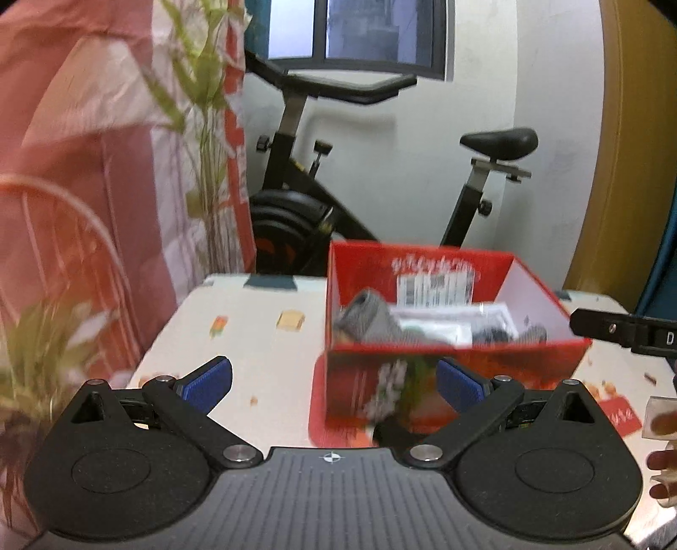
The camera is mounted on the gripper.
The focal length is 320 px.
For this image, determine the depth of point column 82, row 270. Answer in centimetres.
27.0
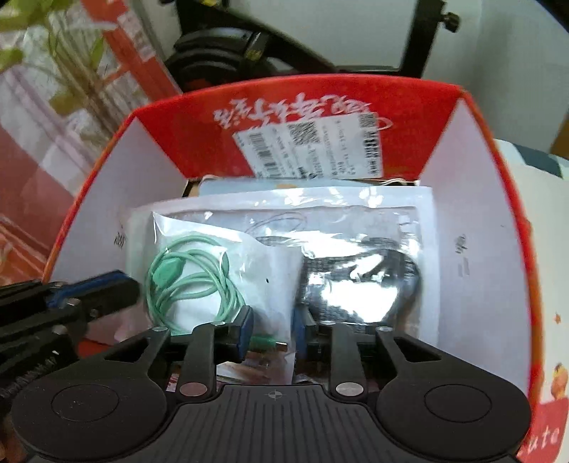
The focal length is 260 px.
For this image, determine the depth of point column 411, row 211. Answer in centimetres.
16.6
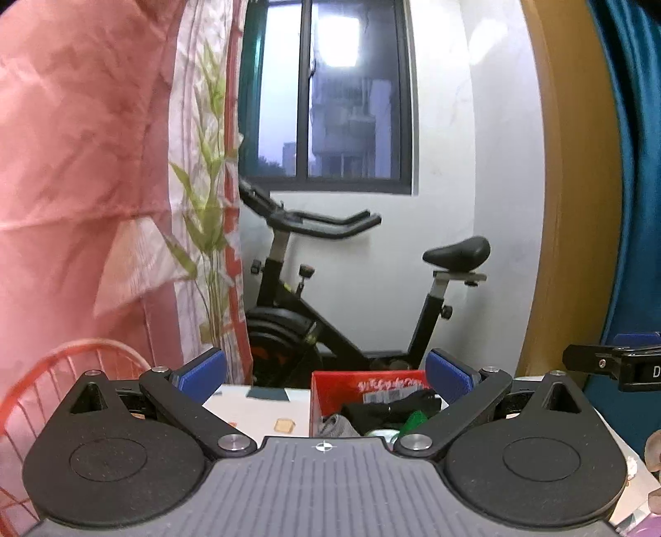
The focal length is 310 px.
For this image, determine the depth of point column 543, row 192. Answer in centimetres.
70.0
